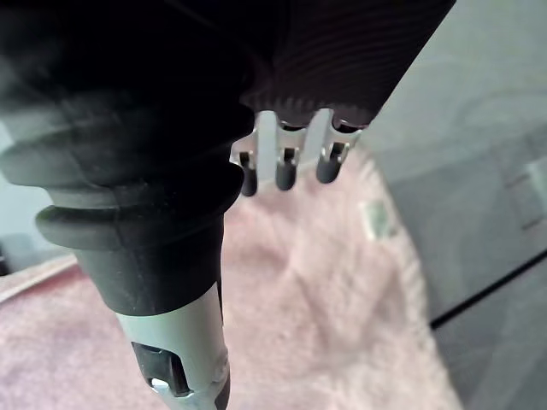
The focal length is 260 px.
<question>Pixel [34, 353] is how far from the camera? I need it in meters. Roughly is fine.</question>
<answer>0.24 meters</answer>
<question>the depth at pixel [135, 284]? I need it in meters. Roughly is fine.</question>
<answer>0.06 meters</answer>
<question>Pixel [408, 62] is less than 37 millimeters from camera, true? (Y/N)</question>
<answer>N</answer>
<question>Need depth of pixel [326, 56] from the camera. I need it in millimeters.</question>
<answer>65 millimeters</answer>
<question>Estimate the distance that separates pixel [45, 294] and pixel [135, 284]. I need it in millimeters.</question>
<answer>266 millimeters</answer>
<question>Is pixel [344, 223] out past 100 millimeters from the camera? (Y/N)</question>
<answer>Y</answer>
